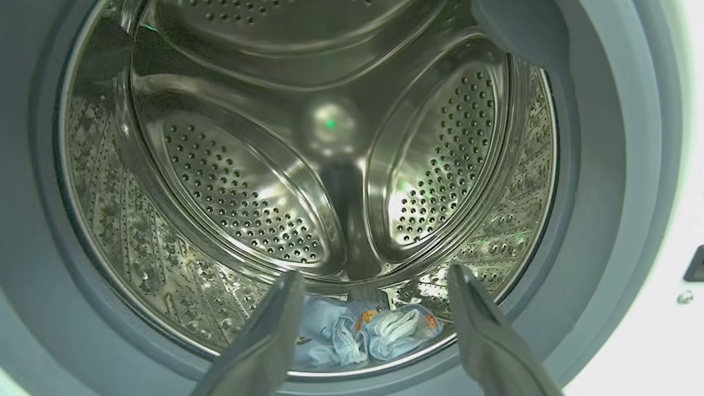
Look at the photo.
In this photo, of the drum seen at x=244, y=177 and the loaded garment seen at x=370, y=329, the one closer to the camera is the loaded garment.
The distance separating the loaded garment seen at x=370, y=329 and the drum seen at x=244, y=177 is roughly 262 mm.
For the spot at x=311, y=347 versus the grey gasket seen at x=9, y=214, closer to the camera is the grey gasket seen at x=9, y=214.
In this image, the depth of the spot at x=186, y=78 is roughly 440 mm.
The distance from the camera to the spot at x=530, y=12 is 142 mm.
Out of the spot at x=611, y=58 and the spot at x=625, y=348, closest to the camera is the spot at x=611, y=58.
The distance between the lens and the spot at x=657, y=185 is 149 mm.
